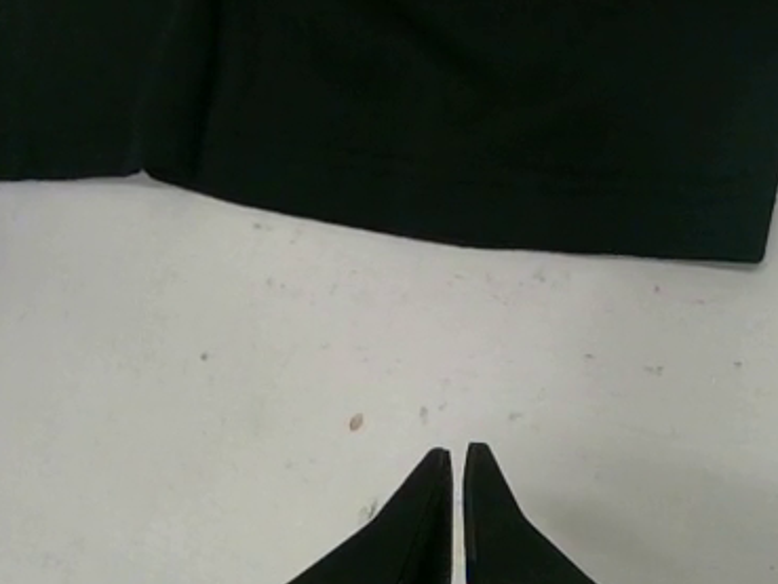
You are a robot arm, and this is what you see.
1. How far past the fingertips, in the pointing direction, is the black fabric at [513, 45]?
5 inches.
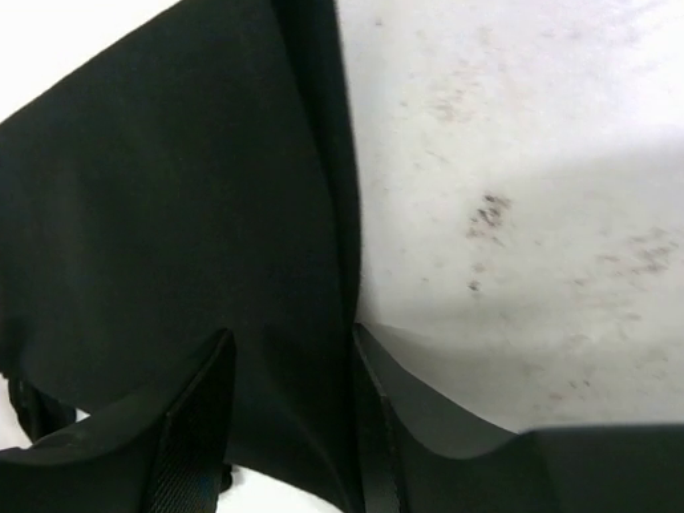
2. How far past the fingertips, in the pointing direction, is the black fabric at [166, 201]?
2 inches.
